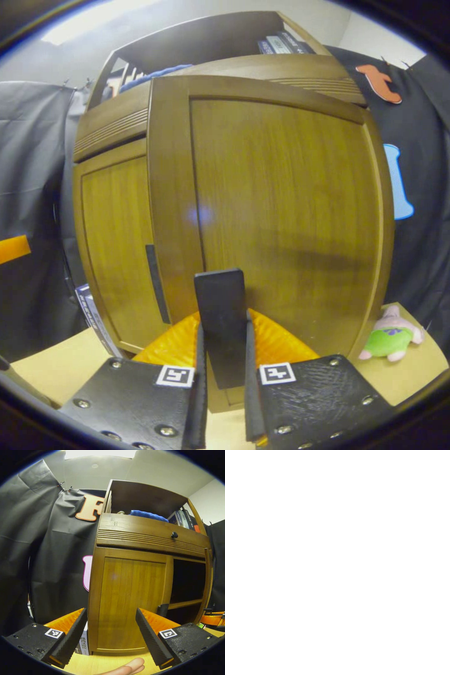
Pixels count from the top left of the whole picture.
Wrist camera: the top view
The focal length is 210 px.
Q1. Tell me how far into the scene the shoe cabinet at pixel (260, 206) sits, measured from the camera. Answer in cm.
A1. 15.6 cm.

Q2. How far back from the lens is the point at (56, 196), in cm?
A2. 59.1 cm.

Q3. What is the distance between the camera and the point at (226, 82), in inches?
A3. 5.6 in.

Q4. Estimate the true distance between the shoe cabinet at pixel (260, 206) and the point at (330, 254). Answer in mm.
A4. 87 mm.

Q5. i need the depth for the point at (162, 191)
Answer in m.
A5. 0.144 m.

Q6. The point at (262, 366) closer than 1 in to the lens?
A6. Nope.

